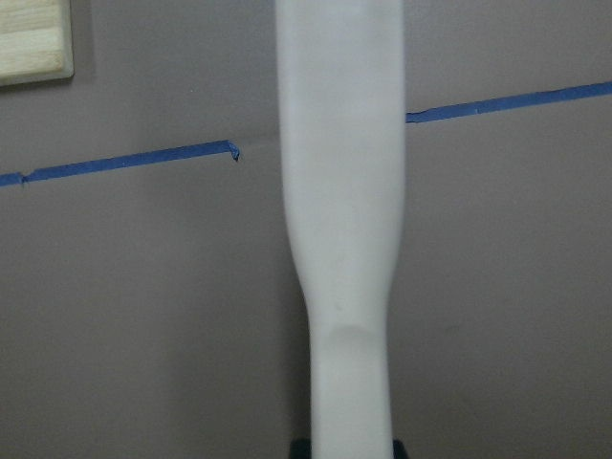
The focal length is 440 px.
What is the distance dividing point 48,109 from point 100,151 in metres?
0.06

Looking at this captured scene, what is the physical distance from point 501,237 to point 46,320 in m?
0.38

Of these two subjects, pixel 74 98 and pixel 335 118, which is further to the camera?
pixel 74 98

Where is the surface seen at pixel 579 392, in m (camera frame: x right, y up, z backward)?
(0.215, -0.130, -0.347)

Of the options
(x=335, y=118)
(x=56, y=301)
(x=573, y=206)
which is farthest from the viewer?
(x=56, y=301)

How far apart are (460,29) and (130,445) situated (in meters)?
0.44

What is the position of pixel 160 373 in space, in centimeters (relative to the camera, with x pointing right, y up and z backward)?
(-12.2, -12.1, -36.7)

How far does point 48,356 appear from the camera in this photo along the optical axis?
37.3 cm

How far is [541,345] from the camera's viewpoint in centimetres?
34.9

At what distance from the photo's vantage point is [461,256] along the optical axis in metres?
0.35

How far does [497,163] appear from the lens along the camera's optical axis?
354 millimetres

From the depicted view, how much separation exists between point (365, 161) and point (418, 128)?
231 mm

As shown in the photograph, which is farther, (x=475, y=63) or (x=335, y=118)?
(x=475, y=63)

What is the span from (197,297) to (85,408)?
0.13 m

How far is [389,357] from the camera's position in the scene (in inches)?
13.99

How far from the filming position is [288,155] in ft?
0.50

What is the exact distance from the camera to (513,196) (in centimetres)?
35.3

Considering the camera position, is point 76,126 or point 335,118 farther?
point 76,126

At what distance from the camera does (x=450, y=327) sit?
0.35m

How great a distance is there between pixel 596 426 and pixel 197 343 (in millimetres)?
324

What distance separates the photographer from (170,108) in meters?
0.37

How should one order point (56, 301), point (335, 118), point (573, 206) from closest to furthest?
point (335, 118)
point (573, 206)
point (56, 301)

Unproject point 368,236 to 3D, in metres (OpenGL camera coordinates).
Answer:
(0.021, -0.003, -0.148)
